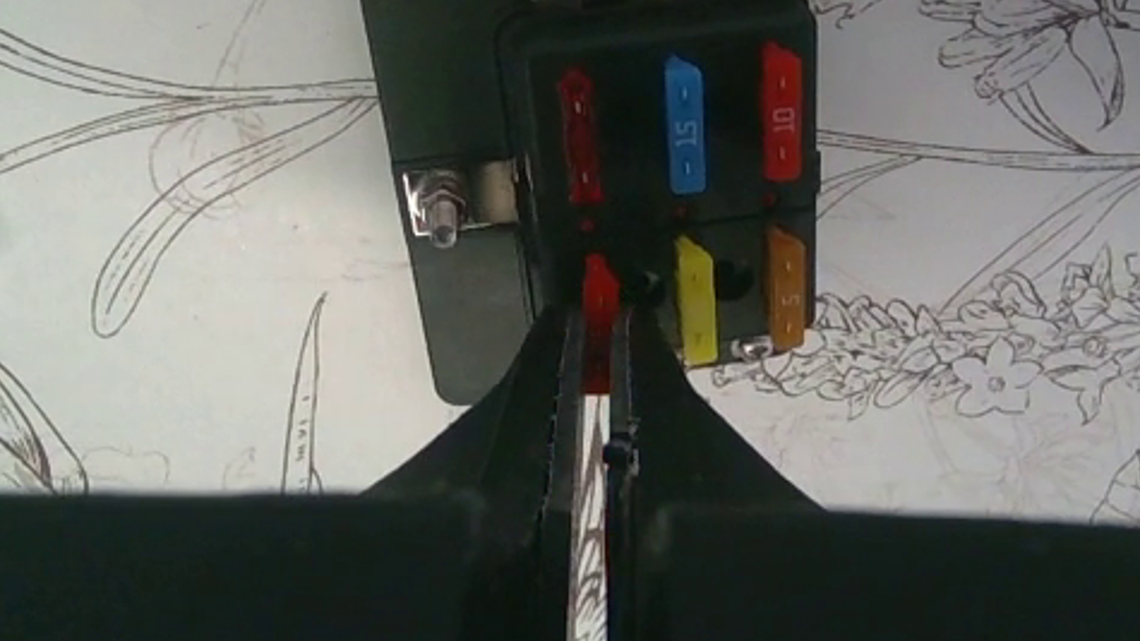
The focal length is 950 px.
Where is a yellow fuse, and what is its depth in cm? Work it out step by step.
Location: (692, 265)
Edge pixels: (697, 246), (697, 366)
Apparent span = 366 − 246 = 120 px
True span ≈ 2.0 cm
Distance from the camera = focal length × true span ÷ apparent span = 950 × 2.0 ÷ 120 = 15.8 cm
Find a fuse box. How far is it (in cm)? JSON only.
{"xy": [596, 85], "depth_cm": 14.0}
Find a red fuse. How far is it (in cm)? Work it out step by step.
Location: (778, 66)
Edge pixels: (782, 49), (782, 181)
Apparent span = 181 − 49 = 132 px
True span ≈ 2.0 cm
Distance from the camera = focal length × true span ÷ apparent span = 950 × 2.0 ÷ 132 = 14.4 cm
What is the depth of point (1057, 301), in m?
0.196
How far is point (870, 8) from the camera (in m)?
0.164
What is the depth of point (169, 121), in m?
0.154
